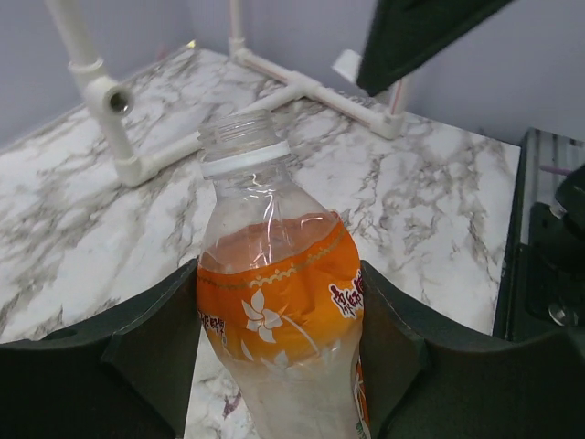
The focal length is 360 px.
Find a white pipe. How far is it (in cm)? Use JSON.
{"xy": [71, 26], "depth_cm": 33.6}
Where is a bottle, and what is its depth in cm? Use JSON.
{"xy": [281, 294], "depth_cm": 10.0}
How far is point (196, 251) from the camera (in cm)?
43.8
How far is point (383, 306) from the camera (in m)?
0.097
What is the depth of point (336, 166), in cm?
56.1
